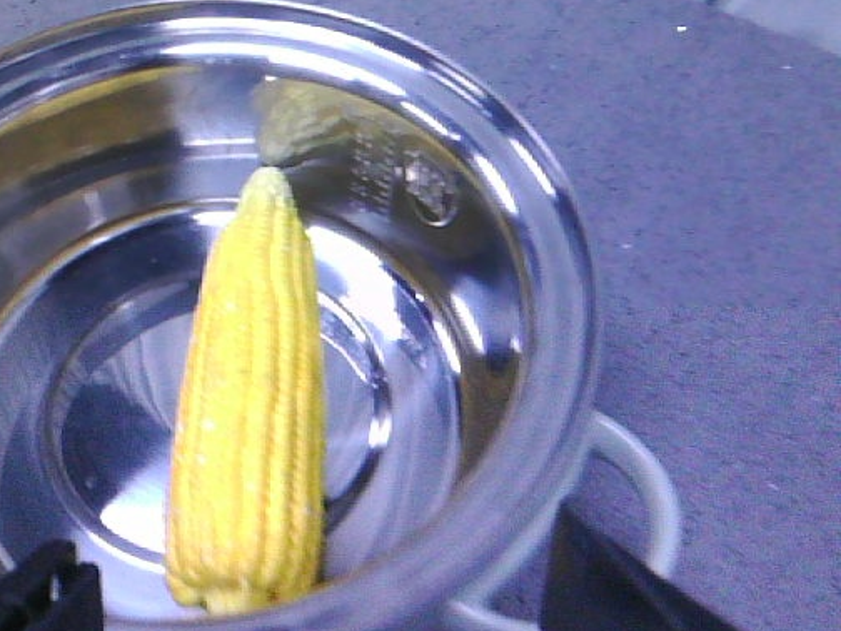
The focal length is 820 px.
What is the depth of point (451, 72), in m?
0.276
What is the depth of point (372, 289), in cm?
33.3
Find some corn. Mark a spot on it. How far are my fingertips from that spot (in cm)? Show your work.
Where the fingertips would meet: pixel (322, 593), depth ≈ 11.7 cm
Corn: pixel (249, 438), depth ≈ 25.3 cm
Forward = object depth − fingertip depth = 25.3 − 11.7 = 13.6 cm
Right of the fingertips ≈ -1.9 cm
Down from the fingertips ≈ -1.0 cm
Distance = √(forward² + right² + down²) = √(13.6² + (-1.9)² + (-1.0)²) = 13.8 cm
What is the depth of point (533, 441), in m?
0.215
